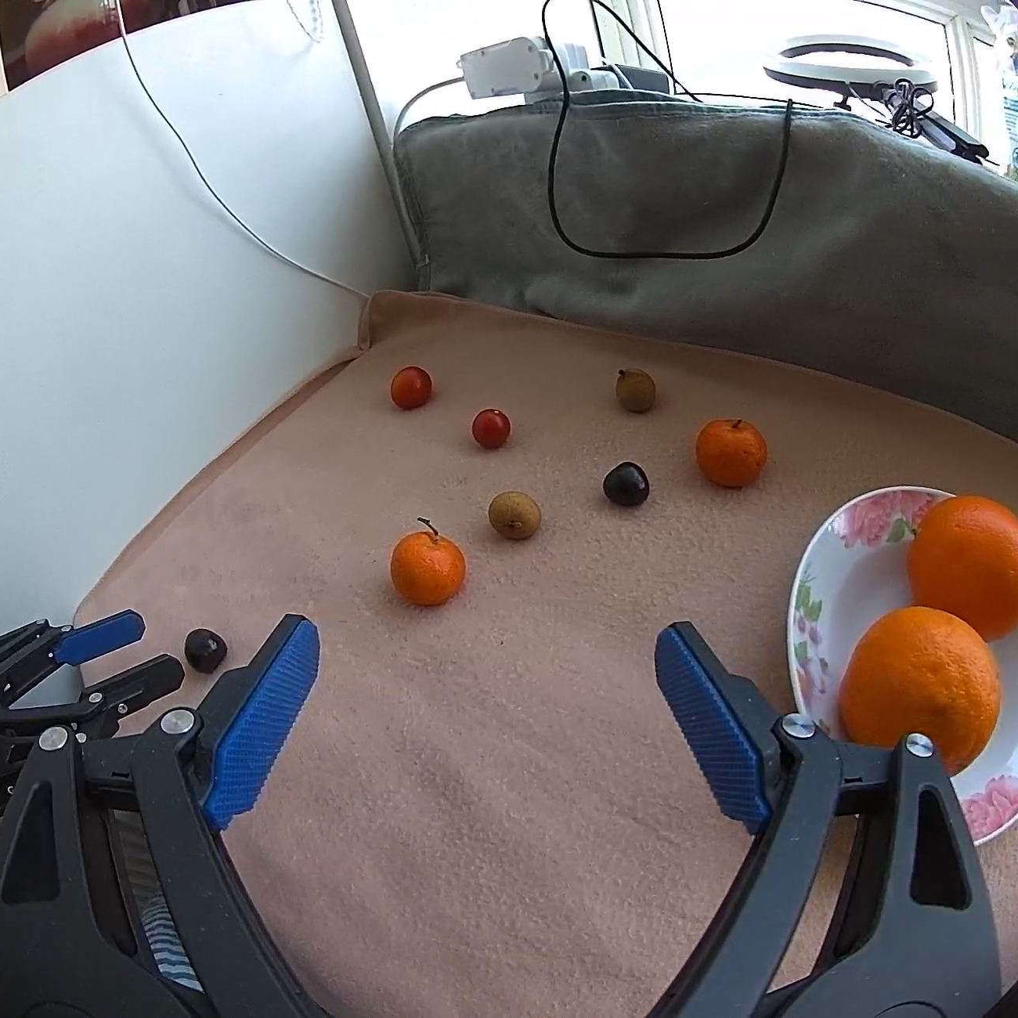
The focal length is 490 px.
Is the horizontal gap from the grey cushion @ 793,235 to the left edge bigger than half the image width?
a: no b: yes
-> b
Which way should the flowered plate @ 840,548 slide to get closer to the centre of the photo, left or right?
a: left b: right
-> a
